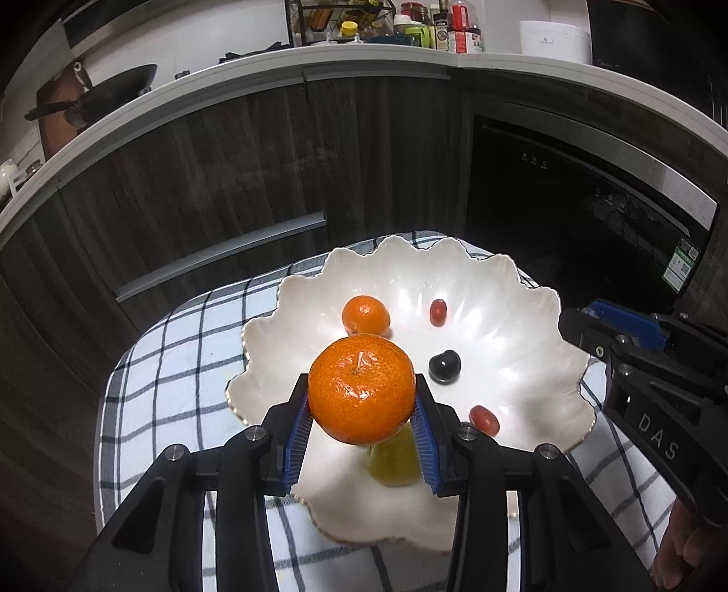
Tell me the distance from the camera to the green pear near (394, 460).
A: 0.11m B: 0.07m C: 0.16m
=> C
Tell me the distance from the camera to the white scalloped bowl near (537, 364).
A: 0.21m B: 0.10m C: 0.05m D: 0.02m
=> A
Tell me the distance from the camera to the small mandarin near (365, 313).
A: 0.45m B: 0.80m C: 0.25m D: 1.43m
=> C
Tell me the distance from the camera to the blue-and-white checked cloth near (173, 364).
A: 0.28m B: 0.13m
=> A
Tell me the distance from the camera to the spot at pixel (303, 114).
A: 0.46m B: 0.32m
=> A
